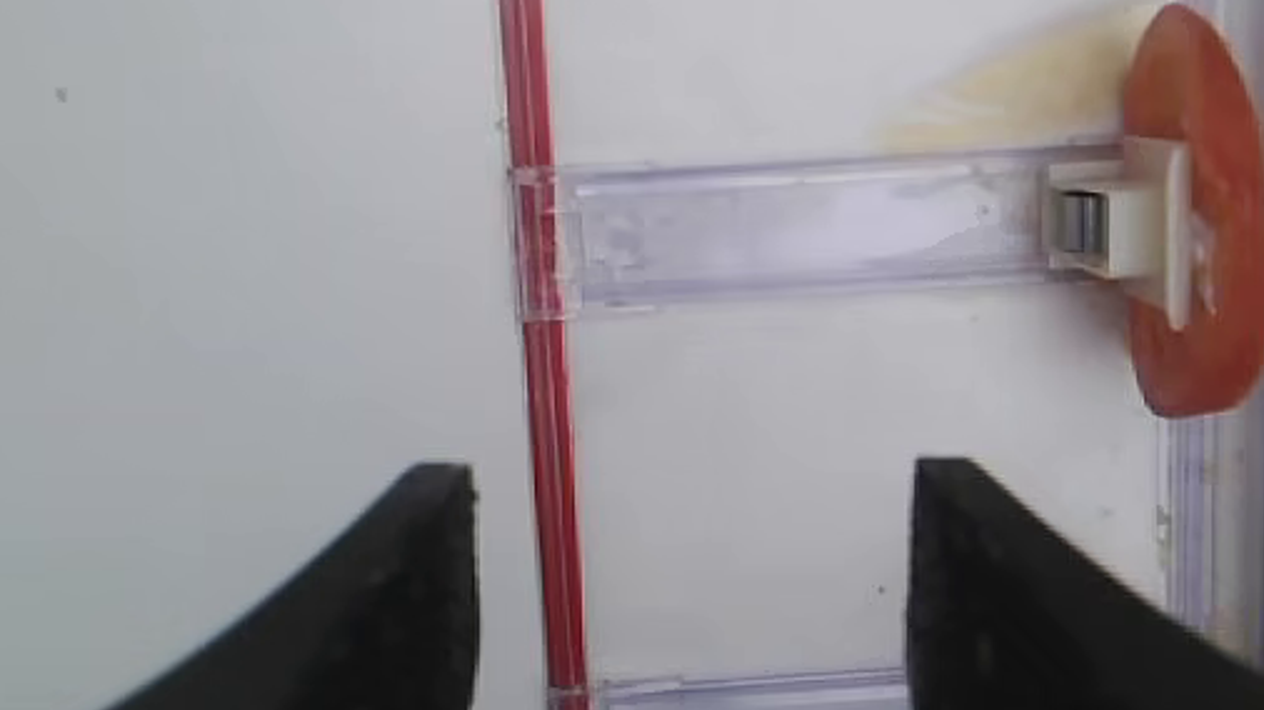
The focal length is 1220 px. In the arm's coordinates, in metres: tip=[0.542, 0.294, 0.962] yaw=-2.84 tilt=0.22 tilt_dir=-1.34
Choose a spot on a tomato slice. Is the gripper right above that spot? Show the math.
Tomato slice: at (1187, 93)
Where the gripper would land: (673, 256)
Gap right in the image ≈ 0.108 m
Gap up in the image ≈ 0.041 m
Image right, in the arm's axes = (cos(yaw), sin(yaw)) = (cos(-2.84), sin(-2.84)) = (-0.955, -0.297)
Image up, in the arm's axes = (-sin(yaw), cos(yaw)) = (0.297, -0.955)
Move = gap right · image right + gap up · image up = 0.108 · (-0.955, -0.297) + 0.041 · (0.297, -0.955) = (-0.091, -0.071) m
Target = tip + move = (0.542, 0.294) + (-0.091, -0.071) = (0.451, 0.223) m
Distance to move = √((-0.091)² + (-0.071)²) = 0.115 m
Lined up (within 0.02 m)? 0.115 ≥ 0.02, so no
